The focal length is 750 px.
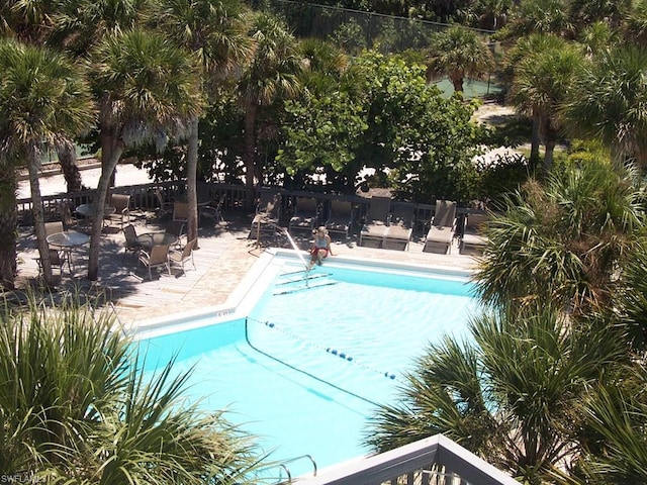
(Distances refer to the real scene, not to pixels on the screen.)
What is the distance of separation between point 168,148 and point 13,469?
14.3 metres

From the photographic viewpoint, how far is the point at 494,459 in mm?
6410

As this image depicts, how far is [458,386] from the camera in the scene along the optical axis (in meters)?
6.60

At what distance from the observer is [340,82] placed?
17.9 meters

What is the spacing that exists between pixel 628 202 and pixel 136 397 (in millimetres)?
5938

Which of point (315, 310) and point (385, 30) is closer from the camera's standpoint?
point (315, 310)

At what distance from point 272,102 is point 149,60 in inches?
213

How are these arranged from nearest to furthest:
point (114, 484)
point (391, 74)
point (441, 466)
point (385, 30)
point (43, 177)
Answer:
point (114, 484), point (441, 466), point (391, 74), point (43, 177), point (385, 30)

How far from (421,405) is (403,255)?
32.7 ft

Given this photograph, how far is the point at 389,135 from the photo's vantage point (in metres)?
17.4

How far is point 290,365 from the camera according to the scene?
40.4ft

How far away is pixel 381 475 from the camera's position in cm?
461

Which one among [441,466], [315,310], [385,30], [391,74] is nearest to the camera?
[441,466]

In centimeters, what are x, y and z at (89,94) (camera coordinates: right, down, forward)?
(-374, -237, 1191)

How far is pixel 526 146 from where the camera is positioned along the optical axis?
2911 cm

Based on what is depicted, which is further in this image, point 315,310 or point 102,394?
point 315,310

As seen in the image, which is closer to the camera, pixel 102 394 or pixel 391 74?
pixel 102 394

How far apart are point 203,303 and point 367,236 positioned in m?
4.94

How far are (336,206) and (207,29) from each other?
5.55 meters

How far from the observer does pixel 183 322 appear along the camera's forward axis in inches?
499

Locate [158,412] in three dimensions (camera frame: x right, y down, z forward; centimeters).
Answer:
(-104, 107, 469)

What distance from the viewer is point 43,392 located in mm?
4695

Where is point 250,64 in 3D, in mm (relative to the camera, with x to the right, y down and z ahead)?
(-1552, -3778, 15781)
